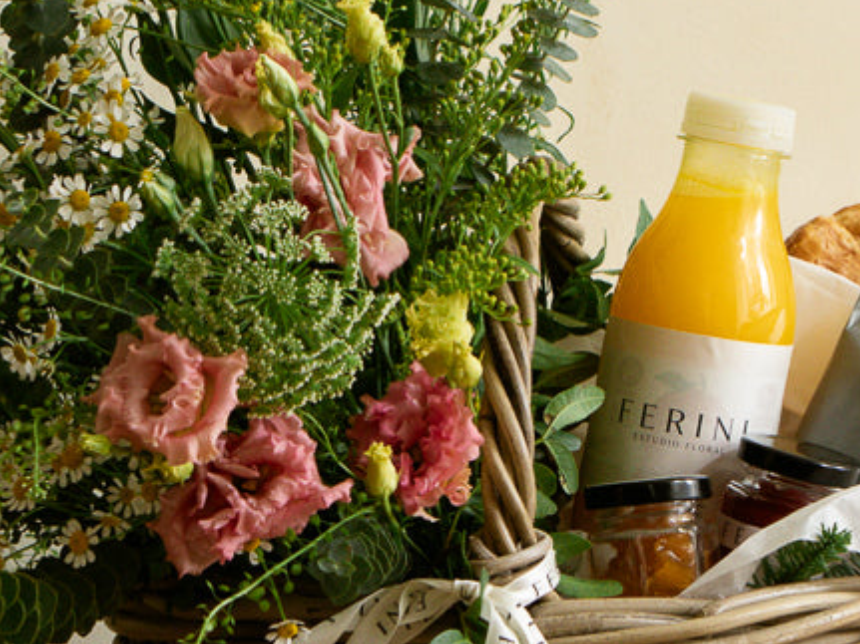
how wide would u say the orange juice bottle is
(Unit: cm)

8.0 cm

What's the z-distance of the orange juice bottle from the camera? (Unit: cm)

120.0 cm

